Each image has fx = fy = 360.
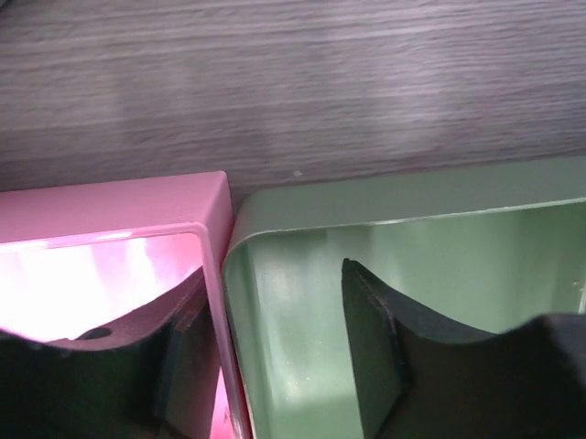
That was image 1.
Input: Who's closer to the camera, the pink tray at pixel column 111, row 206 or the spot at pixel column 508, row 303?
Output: the pink tray at pixel column 111, row 206
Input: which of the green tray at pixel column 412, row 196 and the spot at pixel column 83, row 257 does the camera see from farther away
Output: the spot at pixel column 83, row 257
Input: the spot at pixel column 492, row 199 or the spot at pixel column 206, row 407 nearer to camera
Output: the spot at pixel column 206, row 407
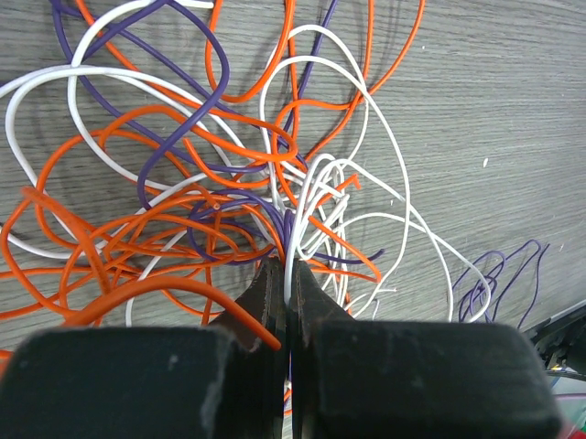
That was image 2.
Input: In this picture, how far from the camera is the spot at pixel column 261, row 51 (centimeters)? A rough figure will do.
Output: around 13 centimetres
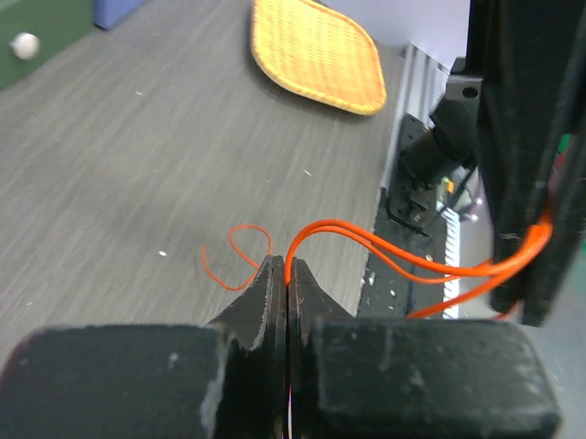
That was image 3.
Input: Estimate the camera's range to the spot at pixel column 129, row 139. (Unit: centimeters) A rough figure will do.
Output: around 33 centimetres
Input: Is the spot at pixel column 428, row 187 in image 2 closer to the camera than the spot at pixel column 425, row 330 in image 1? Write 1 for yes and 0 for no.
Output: 0
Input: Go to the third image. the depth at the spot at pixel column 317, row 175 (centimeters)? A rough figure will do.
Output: around 41 centimetres
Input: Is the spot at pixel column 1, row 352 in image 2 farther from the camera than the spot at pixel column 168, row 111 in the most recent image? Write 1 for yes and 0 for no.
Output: 0
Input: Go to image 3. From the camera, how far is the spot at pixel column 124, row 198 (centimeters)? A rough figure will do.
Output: around 31 centimetres
